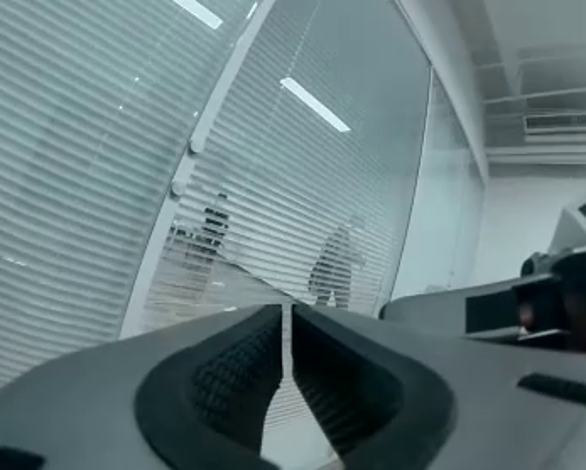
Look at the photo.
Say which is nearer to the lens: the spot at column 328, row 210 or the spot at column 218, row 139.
spot at column 218, row 139
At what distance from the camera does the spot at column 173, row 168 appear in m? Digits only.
0.51
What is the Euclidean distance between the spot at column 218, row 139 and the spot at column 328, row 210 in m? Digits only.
0.45
